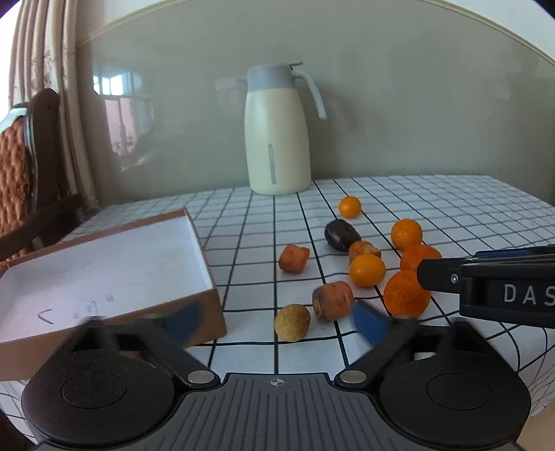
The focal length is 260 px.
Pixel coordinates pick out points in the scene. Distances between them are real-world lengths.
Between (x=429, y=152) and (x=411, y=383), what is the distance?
0.734 metres

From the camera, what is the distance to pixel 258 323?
0.205 meters

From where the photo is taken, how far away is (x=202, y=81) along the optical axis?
0.539 m

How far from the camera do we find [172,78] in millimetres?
530

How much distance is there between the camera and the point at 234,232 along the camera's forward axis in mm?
374

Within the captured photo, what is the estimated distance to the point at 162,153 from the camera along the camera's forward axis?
61.1 centimetres

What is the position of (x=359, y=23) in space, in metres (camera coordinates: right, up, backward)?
(0.211, 0.554, -0.468)

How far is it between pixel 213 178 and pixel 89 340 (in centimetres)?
61.2

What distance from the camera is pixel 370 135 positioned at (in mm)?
595

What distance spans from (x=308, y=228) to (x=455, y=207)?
11.10 inches

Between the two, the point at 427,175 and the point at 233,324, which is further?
the point at 427,175

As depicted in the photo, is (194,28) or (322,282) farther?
(194,28)

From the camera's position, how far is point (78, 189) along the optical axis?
58.9 centimetres

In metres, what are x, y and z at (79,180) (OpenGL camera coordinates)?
(-0.581, 0.173, -0.583)

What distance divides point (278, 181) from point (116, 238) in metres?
0.316

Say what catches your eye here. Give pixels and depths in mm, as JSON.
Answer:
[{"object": "wrinkled reddish fruit", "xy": [333, 300], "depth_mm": 187}, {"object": "yellowish ball", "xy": [292, 323], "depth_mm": 179}, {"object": "box", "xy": [104, 267], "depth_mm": 300}]

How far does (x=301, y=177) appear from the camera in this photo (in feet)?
1.707

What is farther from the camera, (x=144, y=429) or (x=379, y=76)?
(x=379, y=76)
